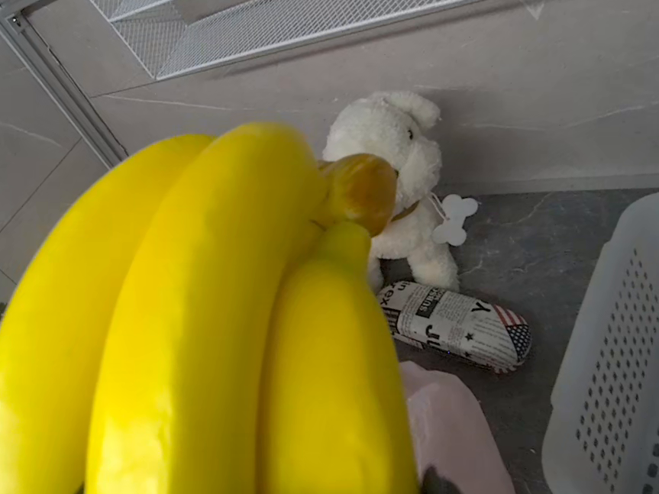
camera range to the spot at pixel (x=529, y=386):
50.2 cm
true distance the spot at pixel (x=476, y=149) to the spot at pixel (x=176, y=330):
64.2 cm
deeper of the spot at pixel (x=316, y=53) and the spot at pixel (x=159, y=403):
The spot at pixel (x=316, y=53)
